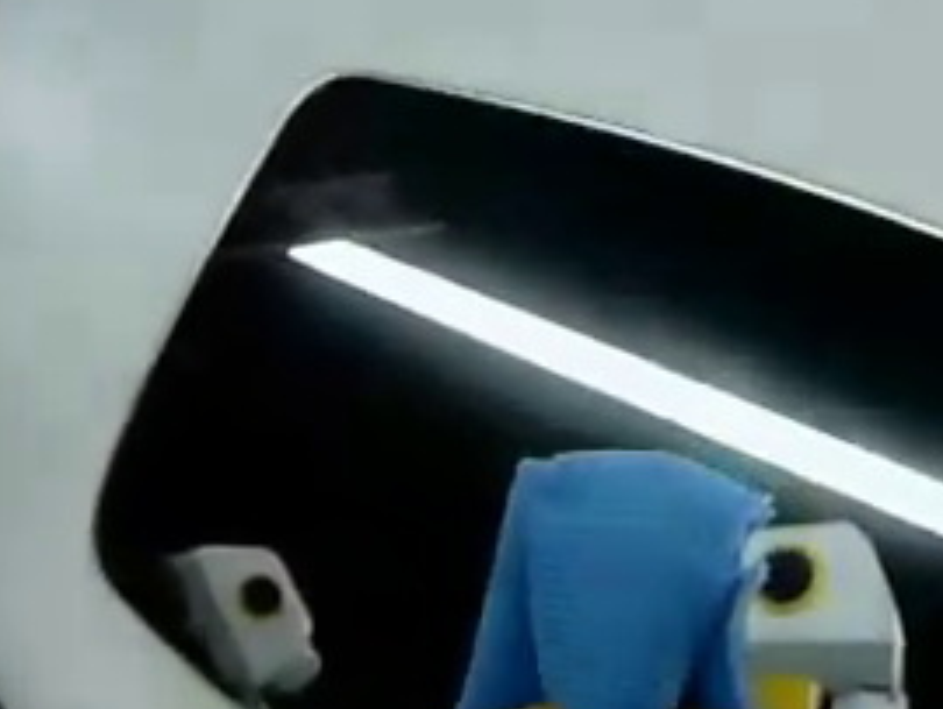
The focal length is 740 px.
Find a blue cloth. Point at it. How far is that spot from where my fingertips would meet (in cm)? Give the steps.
Where the fingertips would meet: pixel (647, 683), depth: about 12.8 cm
Blue cloth: pixel (619, 585), depth: about 10.6 cm
Ahead = object depth - fingertip depth = 10.6 - 12.8 = -2.2 cm
Right of the fingertips: about -0.6 cm
Down from the fingertips: about -2.6 cm
Straight-line distance = sqrt(ahead^2 + right^2 + down^2) = sqrt((-2.2)^2 + (-0.6)^2 + (-2.6)^2) = 3.5 cm
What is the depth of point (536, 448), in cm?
14.8
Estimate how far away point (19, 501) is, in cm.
19.6
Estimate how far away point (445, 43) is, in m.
0.192
